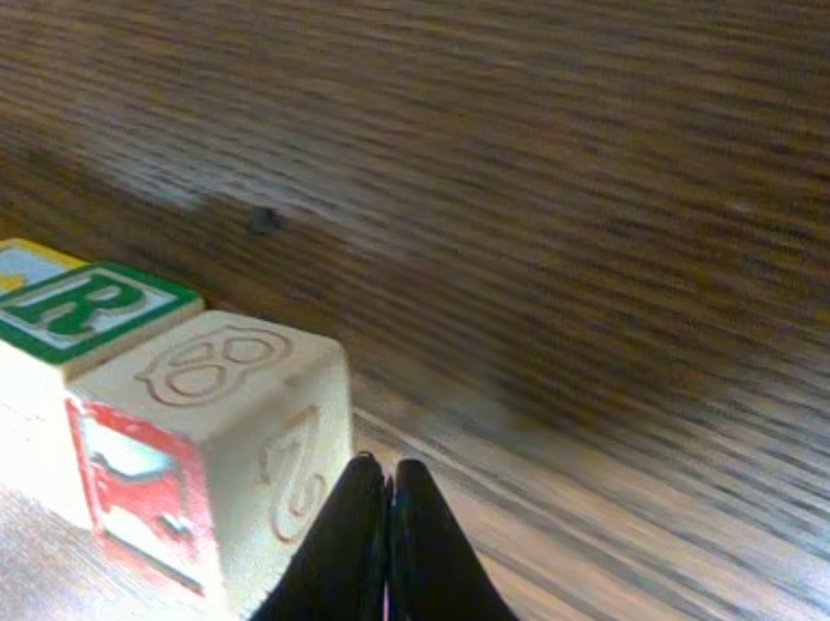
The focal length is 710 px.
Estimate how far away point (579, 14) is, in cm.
7.6
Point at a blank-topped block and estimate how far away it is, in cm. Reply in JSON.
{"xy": [211, 413], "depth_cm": 9.2}
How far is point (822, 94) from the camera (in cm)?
6.5
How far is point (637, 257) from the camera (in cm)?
8.0
